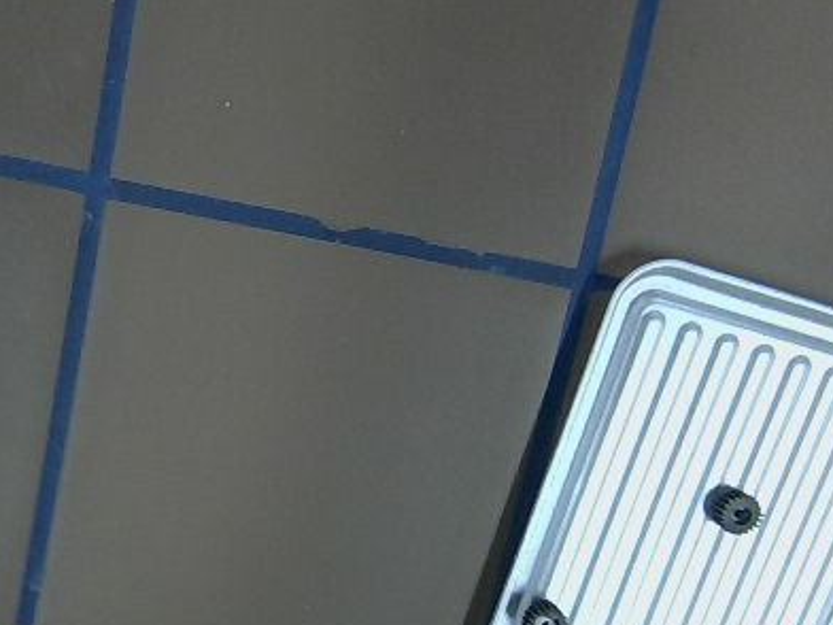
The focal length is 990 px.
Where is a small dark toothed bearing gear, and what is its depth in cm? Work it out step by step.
Location: (732, 509)
Endpoints: (713, 489), (752, 528)
Span in the image = √((752 − 713)² + (528 − 489)²) = 55 px
Real span ≈ 2.7 cm
Distance = focal length × real span / span in the image = 990 × 2.7 / 55 = 48.6 cm
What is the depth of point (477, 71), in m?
0.46
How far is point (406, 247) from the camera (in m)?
0.48
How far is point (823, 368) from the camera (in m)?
0.50
